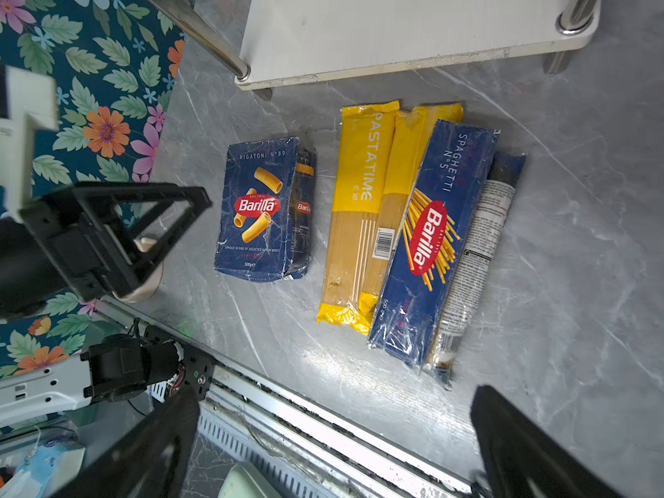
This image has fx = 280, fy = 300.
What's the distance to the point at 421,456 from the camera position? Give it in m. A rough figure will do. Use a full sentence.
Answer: Looking through the camera, the point at 421,456 is about 0.35 m away.
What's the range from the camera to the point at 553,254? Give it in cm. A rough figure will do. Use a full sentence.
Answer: The point at 553,254 appears at a camera distance of 32 cm.
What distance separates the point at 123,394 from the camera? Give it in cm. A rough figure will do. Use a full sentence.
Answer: The depth of the point at 123,394 is 42 cm.
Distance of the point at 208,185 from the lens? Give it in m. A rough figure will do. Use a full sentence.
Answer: The point at 208,185 lies at roughly 0.58 m from the camera.
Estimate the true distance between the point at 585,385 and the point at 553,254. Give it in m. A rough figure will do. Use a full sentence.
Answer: Between the point at 585,385 and the point at 553,254, the distance is 0.13 m.
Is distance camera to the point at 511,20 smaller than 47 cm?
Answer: yes
